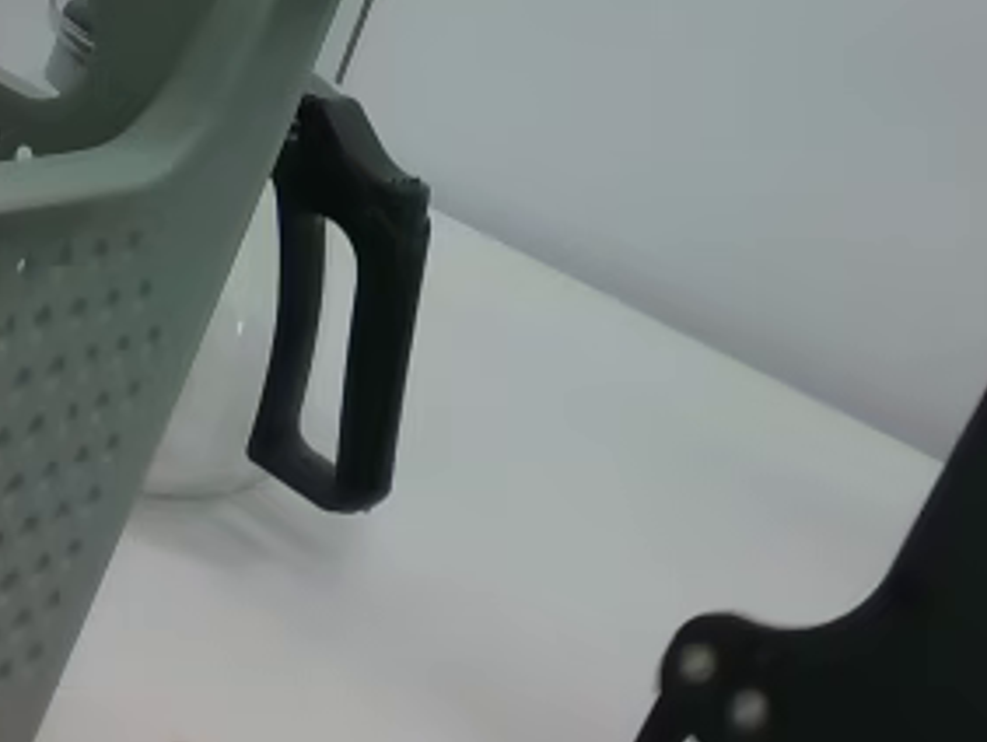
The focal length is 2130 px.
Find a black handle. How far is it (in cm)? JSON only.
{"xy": [337, 176], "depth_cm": 55.5}
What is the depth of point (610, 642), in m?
0.60
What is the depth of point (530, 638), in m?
0.58
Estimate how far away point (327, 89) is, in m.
0.58
